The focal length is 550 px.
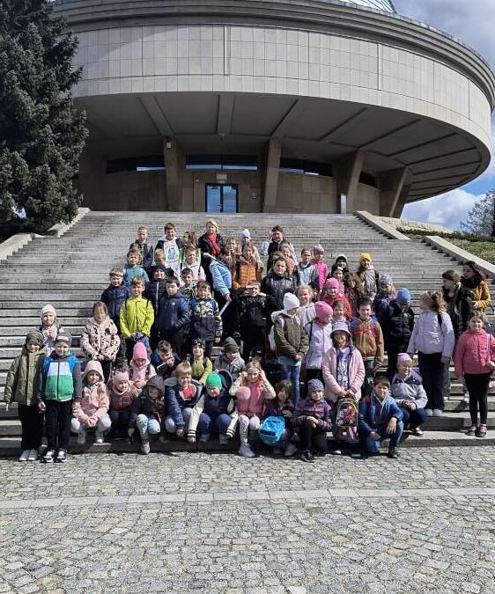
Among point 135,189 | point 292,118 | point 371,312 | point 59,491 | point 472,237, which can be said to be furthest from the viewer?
point 135,189

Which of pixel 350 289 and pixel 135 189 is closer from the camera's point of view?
pixel 350 289

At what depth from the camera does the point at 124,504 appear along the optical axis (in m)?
5.01

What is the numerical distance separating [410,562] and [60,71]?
61.1ft

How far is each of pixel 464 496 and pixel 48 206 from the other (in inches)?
567

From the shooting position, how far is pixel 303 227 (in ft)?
60.8

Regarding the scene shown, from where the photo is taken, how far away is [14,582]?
11.9ft

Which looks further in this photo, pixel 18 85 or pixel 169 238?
pixel 18 85

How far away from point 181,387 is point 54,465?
1712 millimetres

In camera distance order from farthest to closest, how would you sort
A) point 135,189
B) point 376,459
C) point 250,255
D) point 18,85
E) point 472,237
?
point 135,189 > point 472,237 > point 18,85 > point 250,255 > point 376,459

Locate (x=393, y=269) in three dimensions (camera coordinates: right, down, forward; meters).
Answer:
(3.55, -0.66, 13.48)

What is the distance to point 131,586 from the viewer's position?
11.7 feet

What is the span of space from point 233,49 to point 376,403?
67.4 feet

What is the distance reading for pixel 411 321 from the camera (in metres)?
8.09

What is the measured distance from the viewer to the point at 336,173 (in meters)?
32.6

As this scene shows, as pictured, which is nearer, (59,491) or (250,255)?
(59,491)

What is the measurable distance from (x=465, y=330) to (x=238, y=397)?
3.55 meters

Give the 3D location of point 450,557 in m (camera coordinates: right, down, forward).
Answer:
(1.45, 1.86, 3.96)

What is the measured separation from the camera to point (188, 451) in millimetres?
6781

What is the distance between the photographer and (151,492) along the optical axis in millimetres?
5328

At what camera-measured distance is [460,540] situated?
14.0 feet

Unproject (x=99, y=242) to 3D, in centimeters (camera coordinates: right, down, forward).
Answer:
(-421, -156, 1581)

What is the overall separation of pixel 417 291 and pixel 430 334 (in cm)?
452
